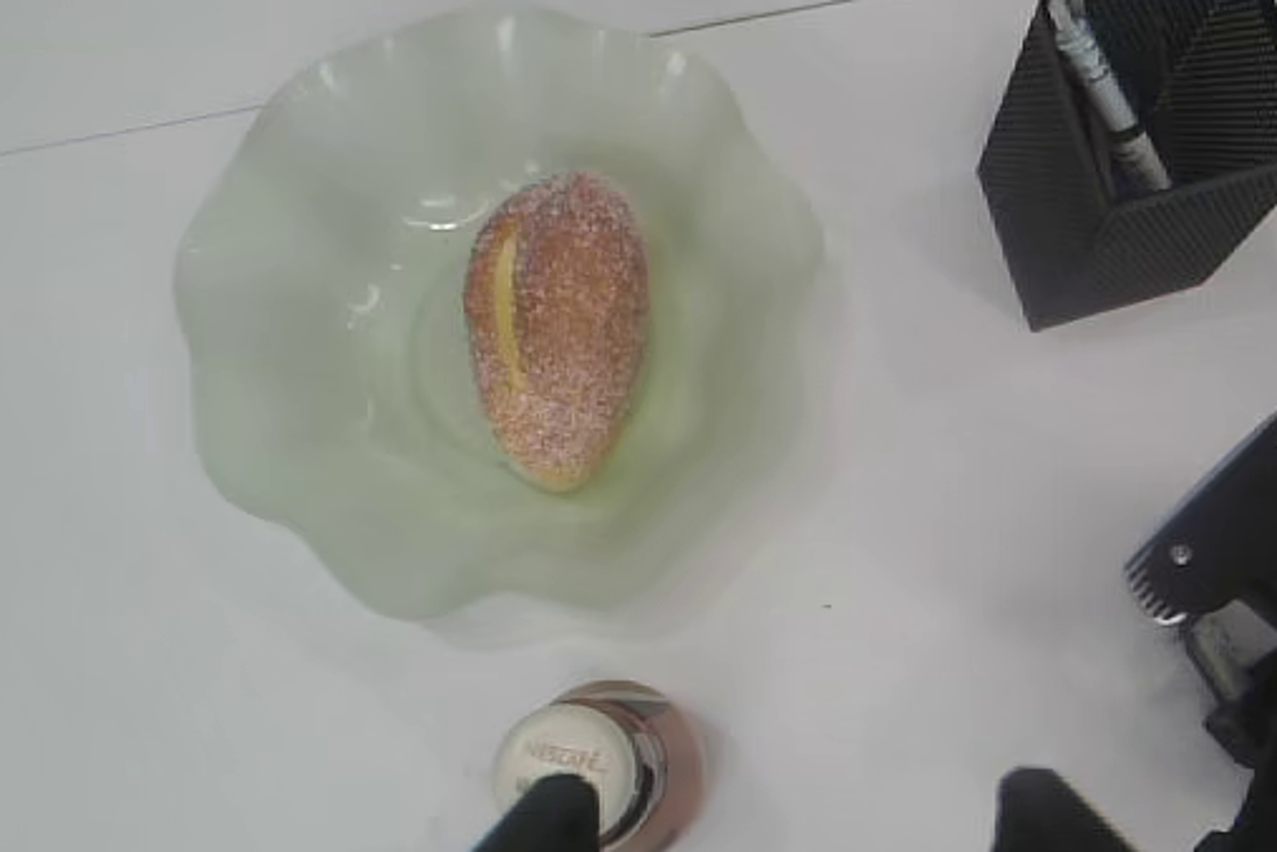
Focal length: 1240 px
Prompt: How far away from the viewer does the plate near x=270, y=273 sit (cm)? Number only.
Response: 44.2

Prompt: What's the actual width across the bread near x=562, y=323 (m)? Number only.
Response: 0.060

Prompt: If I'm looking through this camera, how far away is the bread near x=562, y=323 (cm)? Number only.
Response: 41.0

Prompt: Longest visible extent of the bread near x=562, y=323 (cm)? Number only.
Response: 11.0

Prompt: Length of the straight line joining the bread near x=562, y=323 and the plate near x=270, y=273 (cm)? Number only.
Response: 11.6

